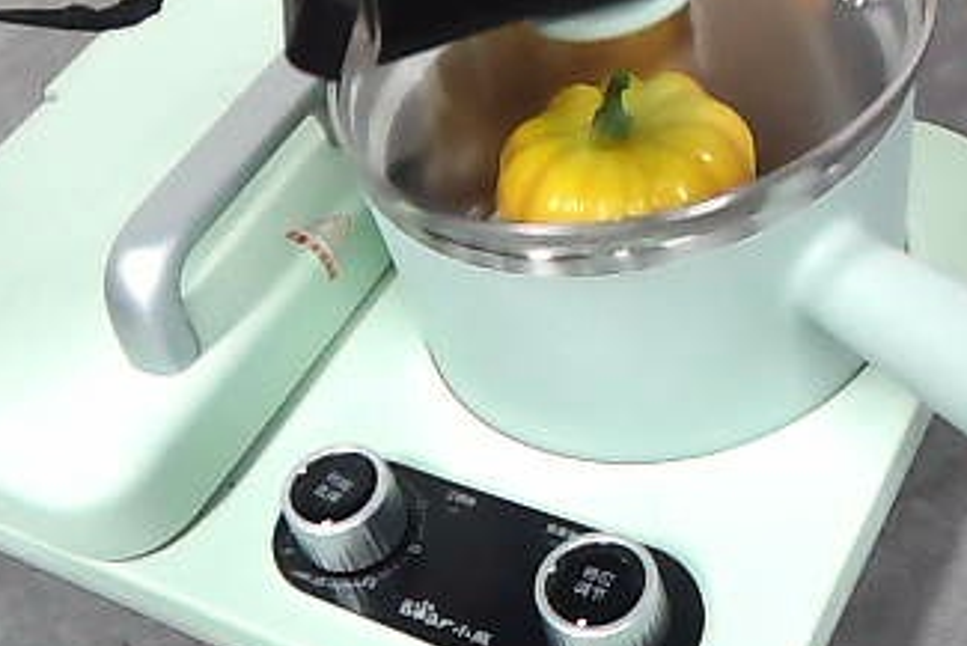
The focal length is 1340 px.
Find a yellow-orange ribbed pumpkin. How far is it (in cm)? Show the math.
Location: (623, 150)
Opposite edges: (496, 167), (749, 125)
Span in pixels = sqrt((749 - 496)^2 + (167 - 125)^2) = 256 px
True span: about 7.7 cm
Distance = focal length * true span / span in pixels = 1340 * 7.7 / 256 = 40.3 cm
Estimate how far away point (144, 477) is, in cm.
39.8
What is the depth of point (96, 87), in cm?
52.5
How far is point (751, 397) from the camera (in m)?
0.367
